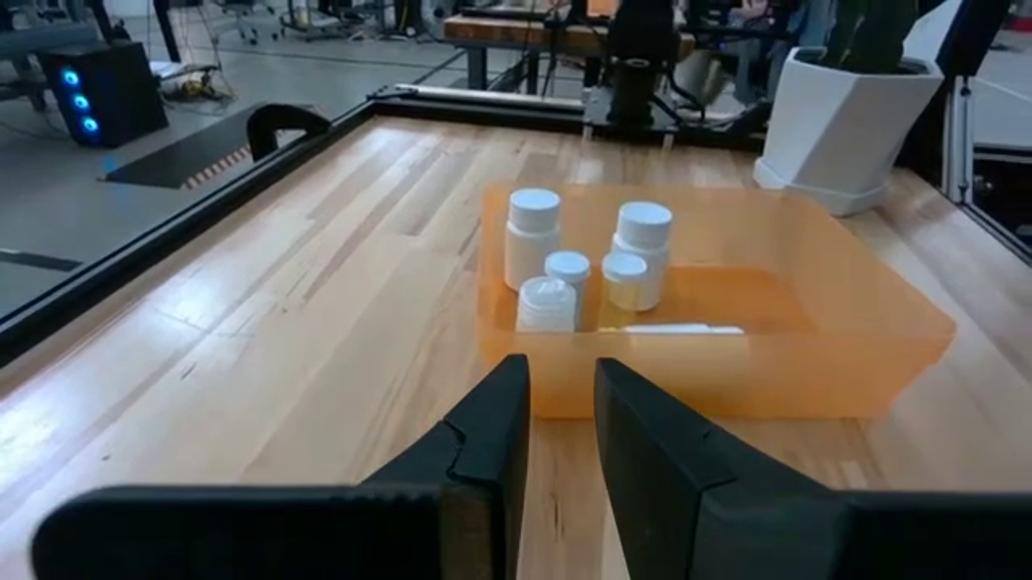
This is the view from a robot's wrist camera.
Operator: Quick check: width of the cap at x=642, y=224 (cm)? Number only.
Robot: 3.5
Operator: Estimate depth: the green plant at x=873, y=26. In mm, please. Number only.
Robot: 462
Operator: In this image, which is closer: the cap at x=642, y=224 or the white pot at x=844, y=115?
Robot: cap
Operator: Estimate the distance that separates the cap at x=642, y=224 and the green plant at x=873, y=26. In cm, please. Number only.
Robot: 32.5
